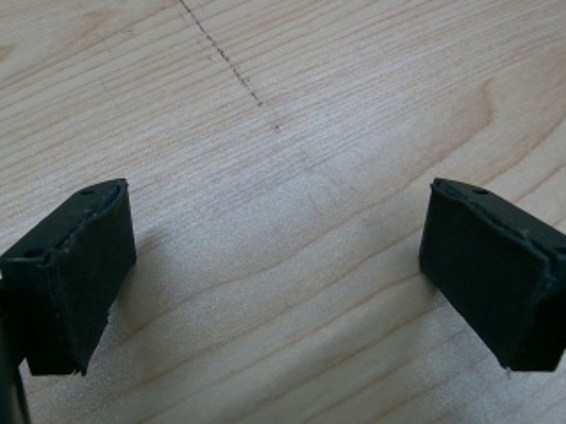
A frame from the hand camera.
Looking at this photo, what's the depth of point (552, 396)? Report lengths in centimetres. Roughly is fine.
9 centimetres
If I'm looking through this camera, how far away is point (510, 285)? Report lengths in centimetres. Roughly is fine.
7 centimetres
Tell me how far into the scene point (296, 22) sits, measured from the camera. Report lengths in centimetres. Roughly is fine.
14 centimetres
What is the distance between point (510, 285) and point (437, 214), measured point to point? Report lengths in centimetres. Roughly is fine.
2 centimetres
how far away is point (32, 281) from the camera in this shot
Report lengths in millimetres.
58 millimetres
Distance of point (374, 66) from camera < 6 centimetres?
no
